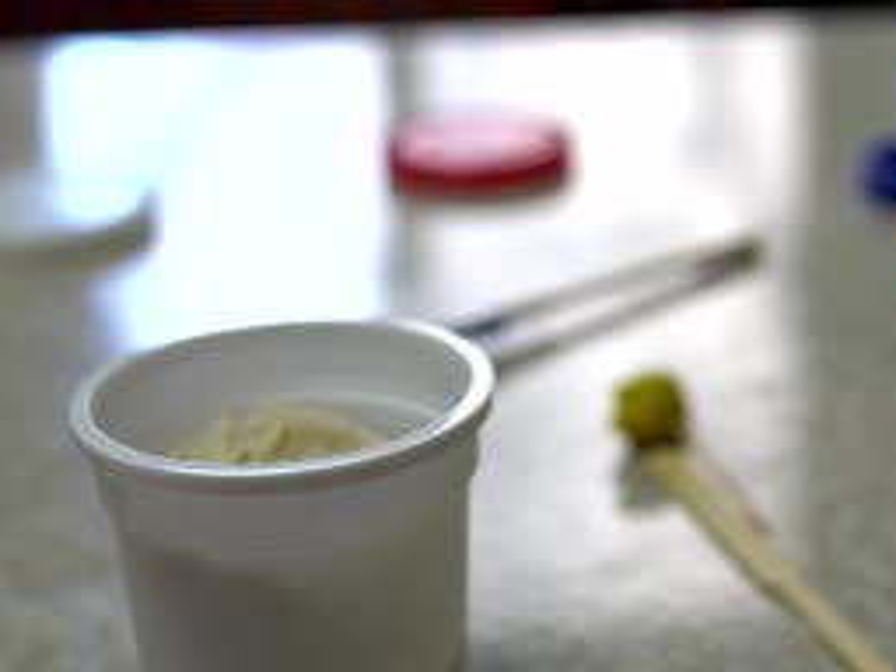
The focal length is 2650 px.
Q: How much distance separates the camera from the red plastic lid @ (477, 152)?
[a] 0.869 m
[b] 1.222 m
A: [a]
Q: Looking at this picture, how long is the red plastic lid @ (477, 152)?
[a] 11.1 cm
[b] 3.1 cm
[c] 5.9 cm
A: [c]
